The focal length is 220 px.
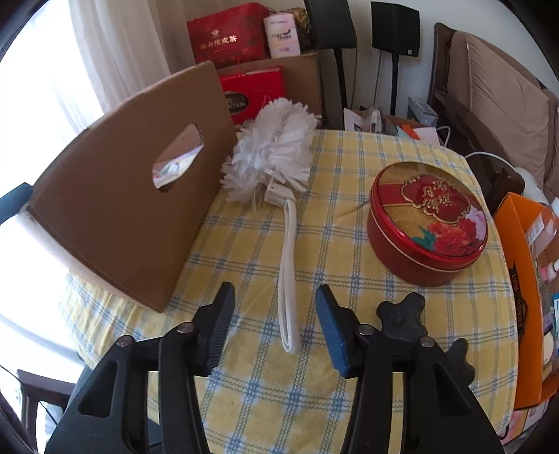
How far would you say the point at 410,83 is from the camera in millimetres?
659

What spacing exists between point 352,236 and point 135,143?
0.19m

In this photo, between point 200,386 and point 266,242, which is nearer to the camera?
point 200,386

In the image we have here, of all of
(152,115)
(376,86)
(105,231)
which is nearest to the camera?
(105,231)

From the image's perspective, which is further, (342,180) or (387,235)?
(342,180)

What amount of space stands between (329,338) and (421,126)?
79.7 centimetres

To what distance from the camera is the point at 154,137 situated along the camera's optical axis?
5.48 inches

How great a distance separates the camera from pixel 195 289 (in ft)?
0.58

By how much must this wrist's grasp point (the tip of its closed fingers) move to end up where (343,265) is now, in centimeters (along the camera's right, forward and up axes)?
(5.5, 3.8, 0.9)

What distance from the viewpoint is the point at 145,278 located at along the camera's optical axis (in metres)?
0.14

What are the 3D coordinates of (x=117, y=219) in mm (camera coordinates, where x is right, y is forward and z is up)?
(-105, 117, 8)

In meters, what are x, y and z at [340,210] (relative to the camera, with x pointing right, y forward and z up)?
(0.065, 0.204, 0.021)

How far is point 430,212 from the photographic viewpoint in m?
0.12

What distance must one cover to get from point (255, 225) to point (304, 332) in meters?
0.11

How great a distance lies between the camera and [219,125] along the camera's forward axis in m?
0.23

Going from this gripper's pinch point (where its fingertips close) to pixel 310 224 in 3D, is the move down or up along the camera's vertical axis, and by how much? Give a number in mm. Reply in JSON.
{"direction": "up", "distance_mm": 43}

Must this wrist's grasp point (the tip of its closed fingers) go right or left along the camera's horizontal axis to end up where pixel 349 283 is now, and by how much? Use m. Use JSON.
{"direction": "right", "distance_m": 0.058}

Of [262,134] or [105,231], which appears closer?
[105,231]

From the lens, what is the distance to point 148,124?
13.0 centimetres

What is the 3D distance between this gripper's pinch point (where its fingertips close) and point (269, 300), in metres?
0.04

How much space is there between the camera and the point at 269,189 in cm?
19.8

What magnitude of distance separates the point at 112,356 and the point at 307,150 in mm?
224

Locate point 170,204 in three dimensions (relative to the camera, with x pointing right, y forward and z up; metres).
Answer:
(-0.089, 0.169, 0.024)

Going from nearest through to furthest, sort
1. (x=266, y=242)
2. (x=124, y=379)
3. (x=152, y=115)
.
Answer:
1. (x=124, y=379)
2. (x=152, y=115)
3. (x=266, y=242)

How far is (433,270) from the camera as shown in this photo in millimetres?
119

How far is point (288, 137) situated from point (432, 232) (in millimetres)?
162

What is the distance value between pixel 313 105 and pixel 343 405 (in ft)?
2.39
